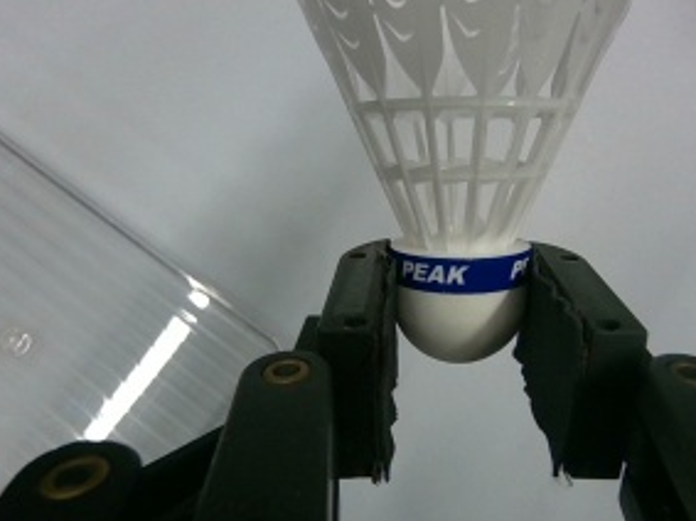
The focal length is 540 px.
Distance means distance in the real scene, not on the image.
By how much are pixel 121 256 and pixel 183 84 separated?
9.9 centimetres

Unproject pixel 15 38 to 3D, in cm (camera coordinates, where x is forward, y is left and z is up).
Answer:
(31.7, 18.1, 12.2)

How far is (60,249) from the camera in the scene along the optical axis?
288 millimetres

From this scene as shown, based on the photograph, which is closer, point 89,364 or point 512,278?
point 512,278

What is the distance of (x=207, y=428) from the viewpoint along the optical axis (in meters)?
0.262

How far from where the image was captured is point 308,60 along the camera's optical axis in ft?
0.987

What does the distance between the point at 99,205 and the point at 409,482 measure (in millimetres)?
210

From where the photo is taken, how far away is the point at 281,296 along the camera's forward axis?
27.3 cm

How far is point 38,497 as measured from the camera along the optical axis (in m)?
0.056

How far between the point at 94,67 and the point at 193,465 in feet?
0.981

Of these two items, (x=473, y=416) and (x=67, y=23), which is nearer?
(x=473, y=416)

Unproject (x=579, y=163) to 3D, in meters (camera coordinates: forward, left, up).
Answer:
(0.275, -0.124, 0.052)

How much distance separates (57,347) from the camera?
0.909 ft

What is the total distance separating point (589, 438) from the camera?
0.242 feet

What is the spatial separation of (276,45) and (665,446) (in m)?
0.294

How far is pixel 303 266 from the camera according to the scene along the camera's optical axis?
27.5 cm

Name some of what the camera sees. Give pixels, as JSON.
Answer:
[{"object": "white shuttlecock", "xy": [461, 160]}]

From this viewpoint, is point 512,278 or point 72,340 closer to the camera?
point 512,278
